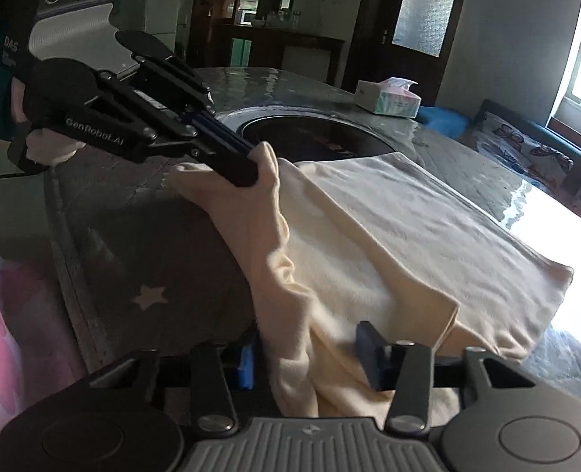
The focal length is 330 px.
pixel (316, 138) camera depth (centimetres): 46.7
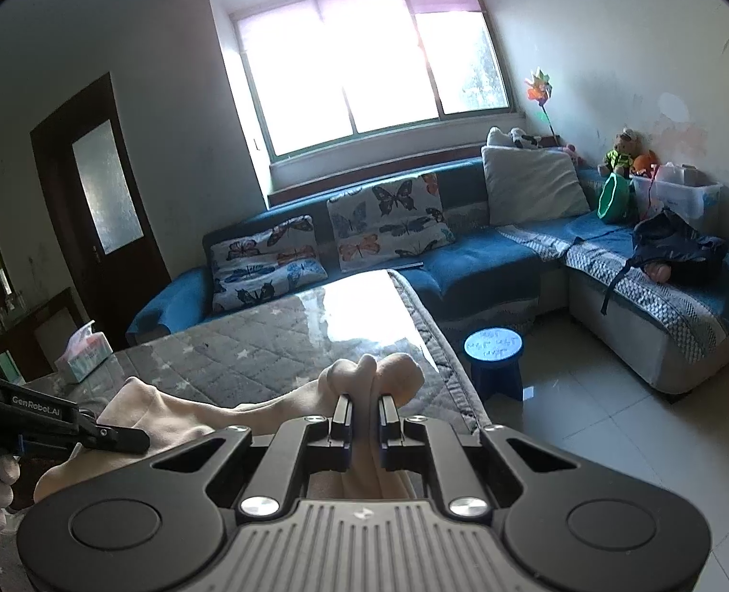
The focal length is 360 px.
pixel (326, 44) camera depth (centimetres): 231.6
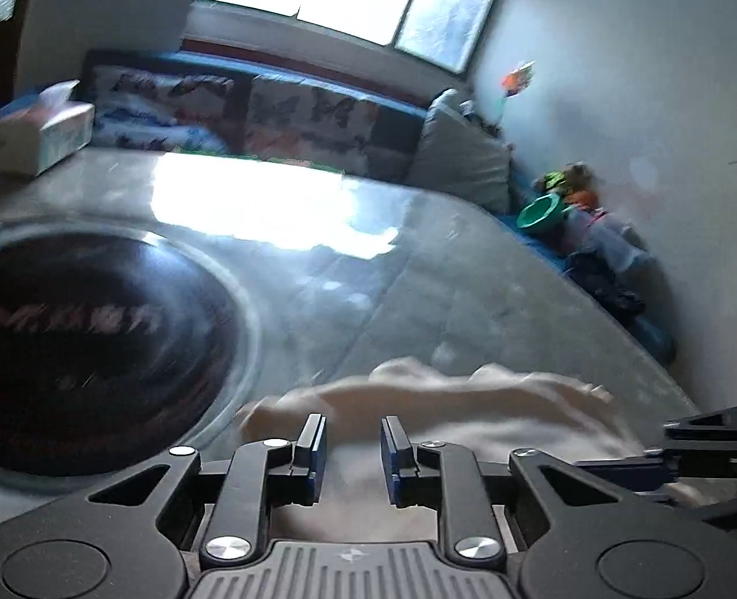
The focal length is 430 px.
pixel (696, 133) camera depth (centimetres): 153.1
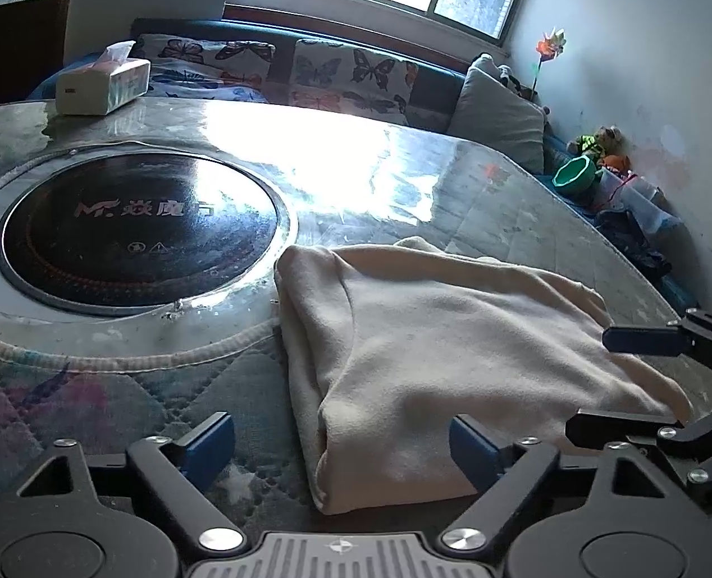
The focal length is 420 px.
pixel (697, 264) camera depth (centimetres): 154.0
